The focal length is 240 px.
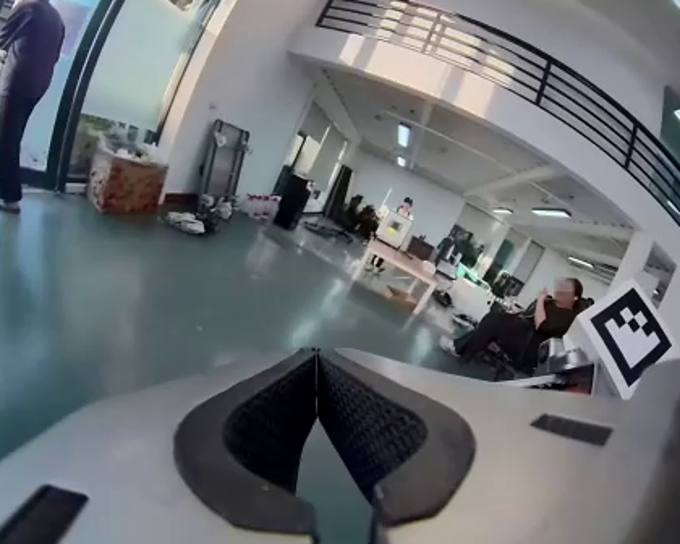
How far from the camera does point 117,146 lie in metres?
1.562

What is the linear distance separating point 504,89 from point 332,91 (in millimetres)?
3153

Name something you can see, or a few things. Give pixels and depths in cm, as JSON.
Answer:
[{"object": "black metal railing", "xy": [501, 60], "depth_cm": 202.9}, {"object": "seated person", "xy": [507, 332], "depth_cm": 209.7}]

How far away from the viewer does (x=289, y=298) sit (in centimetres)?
197.3

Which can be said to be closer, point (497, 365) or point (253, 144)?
point (497, 365)

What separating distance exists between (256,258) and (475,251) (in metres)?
6.044

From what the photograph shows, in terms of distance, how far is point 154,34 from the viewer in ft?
3.843

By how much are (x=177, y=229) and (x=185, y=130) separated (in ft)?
3.473

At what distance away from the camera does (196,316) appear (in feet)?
4.113

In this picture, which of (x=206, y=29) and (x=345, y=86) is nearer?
(x=206, y=29)

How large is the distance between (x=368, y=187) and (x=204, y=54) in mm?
5484

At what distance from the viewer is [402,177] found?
630.6cm

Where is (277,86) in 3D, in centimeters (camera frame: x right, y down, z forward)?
(-82.3, -256.4, 271.2)

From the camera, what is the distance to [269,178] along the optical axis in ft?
12.793

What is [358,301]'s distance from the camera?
2.623 m

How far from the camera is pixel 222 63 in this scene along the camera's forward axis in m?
1.761

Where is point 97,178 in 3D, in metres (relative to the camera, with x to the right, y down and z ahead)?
(-2.004, -0.704, 1.354)

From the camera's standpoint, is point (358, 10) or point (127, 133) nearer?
point (127, 133)
